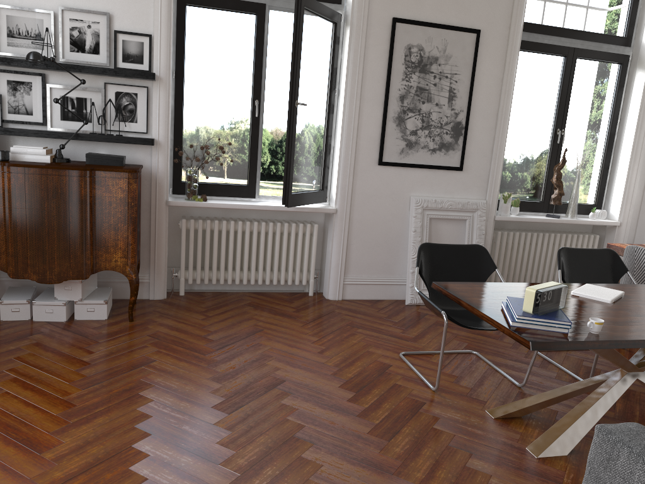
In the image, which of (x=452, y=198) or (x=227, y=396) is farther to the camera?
(x=452, y=198)

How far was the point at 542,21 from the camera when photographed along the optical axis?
5.72 m

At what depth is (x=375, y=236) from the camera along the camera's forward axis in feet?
18.0

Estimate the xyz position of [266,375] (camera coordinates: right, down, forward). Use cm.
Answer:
(-37, 80, 368)

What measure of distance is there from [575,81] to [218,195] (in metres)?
3.97

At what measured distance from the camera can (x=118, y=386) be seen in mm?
3356

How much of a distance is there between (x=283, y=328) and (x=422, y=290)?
167 cm

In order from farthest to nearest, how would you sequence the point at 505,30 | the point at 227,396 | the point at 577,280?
the point at 505,30, the point at 577,280, the point at 227,396

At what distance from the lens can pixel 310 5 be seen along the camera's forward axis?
184 inches

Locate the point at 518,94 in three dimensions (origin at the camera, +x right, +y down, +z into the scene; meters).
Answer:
(2.05, -1.67, 5.83)

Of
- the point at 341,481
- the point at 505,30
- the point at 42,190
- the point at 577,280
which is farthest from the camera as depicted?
the point at 505,30

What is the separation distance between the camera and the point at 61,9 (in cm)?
436

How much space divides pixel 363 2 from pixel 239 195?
2058 mm

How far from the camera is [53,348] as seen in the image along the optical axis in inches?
151

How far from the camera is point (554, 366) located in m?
4.24

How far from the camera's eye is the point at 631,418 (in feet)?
11.4

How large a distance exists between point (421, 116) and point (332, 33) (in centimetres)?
113

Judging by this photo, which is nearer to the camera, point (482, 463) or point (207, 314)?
point (482, 463)

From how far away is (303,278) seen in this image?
18.1 ft

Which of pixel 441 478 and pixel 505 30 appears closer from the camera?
pixel 441 478

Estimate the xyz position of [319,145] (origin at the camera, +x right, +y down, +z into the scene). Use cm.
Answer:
(-3, -102, 525)

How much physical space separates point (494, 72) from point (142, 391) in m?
4.30

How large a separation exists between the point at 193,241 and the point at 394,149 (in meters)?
2.08
